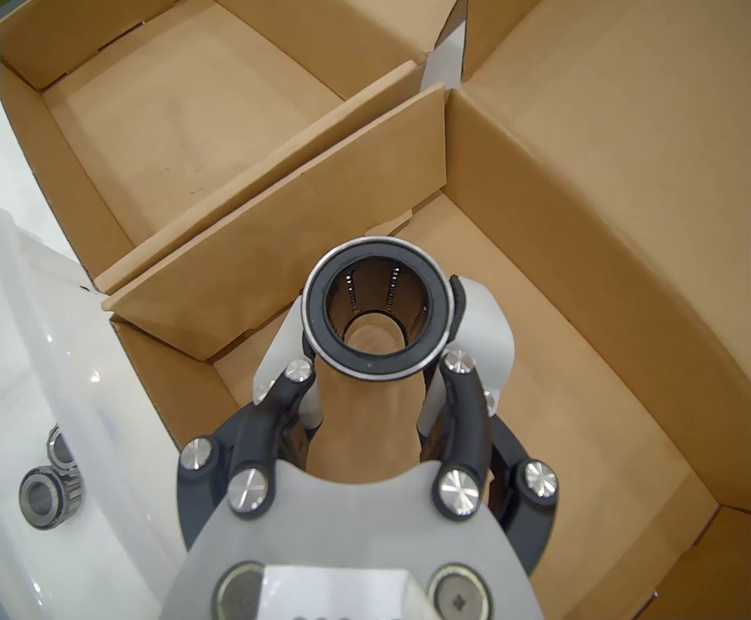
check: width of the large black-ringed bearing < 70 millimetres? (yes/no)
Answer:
Yes.
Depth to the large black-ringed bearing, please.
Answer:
105 millimetres.
